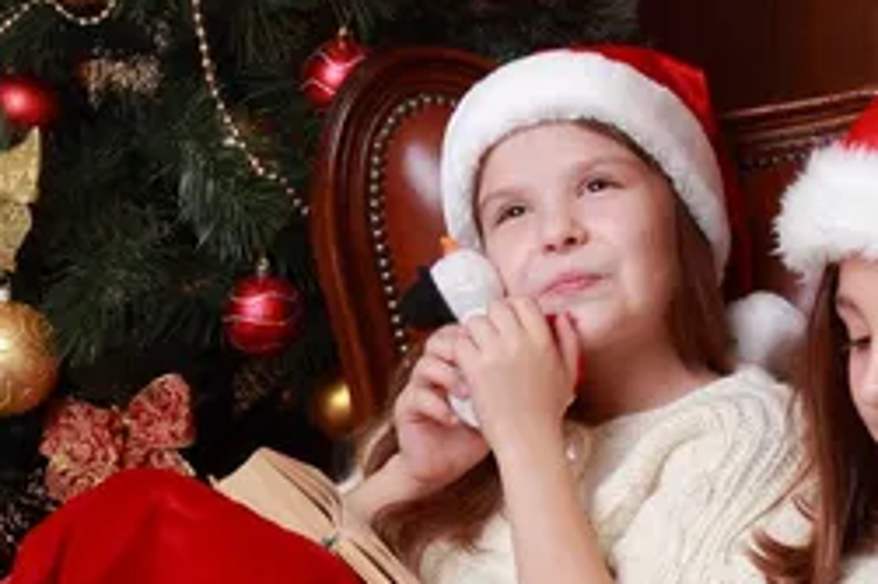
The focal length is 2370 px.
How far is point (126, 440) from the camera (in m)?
2.479
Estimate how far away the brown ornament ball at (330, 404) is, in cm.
255.3
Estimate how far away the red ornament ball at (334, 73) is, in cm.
236.9
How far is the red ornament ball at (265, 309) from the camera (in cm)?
238.7
